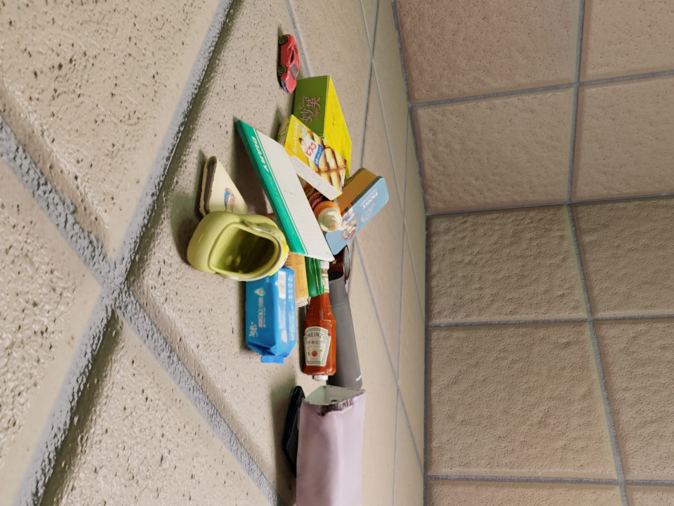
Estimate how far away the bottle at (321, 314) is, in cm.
116.0
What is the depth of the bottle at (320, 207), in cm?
115.7
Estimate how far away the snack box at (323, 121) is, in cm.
126.6
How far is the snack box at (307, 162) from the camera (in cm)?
111.4
